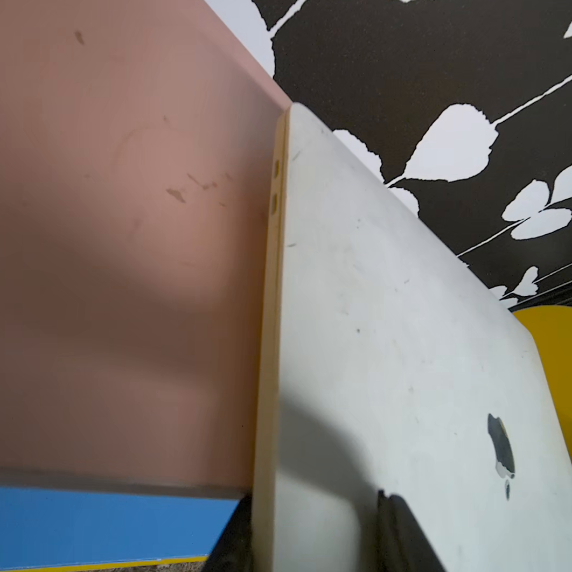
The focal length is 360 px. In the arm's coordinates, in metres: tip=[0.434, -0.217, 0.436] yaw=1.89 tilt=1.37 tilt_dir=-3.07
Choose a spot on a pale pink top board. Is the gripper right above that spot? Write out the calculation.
Pale pink top board: pixel (43, 139)
Where the gripper would land: (324, 511)
Offset right in the picture ~ -0.096 m
Offset up in the picture ~ 0.057 m
Picture right, in the arm's axes = (cos(yaw), sin(yaw)) = (cos(1.89), sin(1.89)) = (-0.314, 0.949)
Picture up, in the arm's axes = (-sin(yaw), cos(yaw)) = (-0.949, -0.314)
Move = offset right * picture right + offset up * picture up = -0.096 * (-0.314, 0.949) + 0.057 * (-0.949, -0.314) = (-0.024, -0.109) m
Goal = tip + move = (0.434, -0.217) + (-0.024, -0.109) = (0.410, -0.326) m
Length of the move = sqrt((-0.024)**2 + (-0.109)**2) = 0.112 m
Lined up (within 0.02 m)? 0.112 >= 0.02, so no
